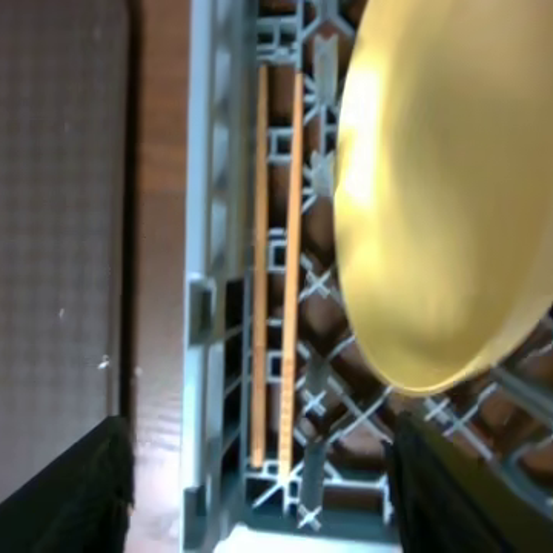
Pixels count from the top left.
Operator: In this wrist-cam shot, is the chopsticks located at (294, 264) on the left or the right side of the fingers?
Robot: right
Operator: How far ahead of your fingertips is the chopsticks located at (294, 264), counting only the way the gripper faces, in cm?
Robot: 19.9
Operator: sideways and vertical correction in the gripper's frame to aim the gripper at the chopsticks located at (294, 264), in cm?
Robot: right: 2.4, then down: 4.6
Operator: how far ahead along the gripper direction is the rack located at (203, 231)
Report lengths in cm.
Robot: 14.2
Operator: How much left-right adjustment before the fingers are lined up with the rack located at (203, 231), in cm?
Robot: left: 2.3
